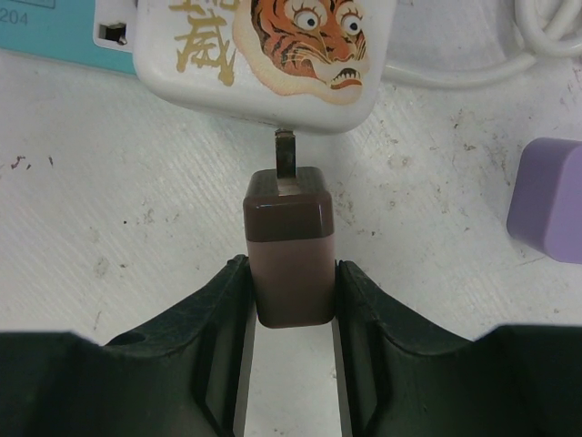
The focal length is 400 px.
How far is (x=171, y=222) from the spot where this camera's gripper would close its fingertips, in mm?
74

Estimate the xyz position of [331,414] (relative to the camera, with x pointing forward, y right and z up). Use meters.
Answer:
(0.213, 0.022, -0.106)

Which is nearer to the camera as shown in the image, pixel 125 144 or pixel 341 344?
pixel 341 344

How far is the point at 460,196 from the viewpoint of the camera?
0.182 metres

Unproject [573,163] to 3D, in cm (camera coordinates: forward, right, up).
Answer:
(14.7, 10.9, 2.1)

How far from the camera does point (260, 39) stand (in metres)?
0.085

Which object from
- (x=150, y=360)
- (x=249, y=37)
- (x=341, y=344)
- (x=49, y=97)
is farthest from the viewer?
(x=49, y=97)

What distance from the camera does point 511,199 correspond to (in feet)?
0.594

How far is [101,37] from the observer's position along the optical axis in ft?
0.475

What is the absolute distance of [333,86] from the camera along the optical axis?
8.7 centimetres

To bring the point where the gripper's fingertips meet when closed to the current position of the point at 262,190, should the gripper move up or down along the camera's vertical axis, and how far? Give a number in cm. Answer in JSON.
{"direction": "up", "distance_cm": 2.6}

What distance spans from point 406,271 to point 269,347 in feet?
0.262

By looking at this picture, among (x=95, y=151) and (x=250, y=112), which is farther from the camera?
(x=95, y=151)

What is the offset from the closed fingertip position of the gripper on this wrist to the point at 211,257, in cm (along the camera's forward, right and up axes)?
(4.5, -4.0, -0.1)

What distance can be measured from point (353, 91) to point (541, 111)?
0.428 ft

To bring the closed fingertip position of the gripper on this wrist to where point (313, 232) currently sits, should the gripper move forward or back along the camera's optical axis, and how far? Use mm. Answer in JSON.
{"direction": "back", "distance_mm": 34}

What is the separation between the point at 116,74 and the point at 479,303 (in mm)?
203

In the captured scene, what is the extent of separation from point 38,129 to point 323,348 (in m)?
0.173

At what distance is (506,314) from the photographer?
19.5cm

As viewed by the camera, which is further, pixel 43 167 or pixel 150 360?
pixel 43 167

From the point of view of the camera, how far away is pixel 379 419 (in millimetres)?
71

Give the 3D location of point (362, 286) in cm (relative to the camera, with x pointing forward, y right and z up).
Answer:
(11.0, 2.0, -1.9)

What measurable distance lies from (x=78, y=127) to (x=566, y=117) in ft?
0.727

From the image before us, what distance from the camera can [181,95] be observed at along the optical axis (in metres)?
0.089

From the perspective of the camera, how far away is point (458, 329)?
0.648 ft

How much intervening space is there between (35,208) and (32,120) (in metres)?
0.042

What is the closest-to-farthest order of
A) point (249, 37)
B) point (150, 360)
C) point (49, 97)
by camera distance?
point (150, 360) < point (249, 37) < point (49, 97)
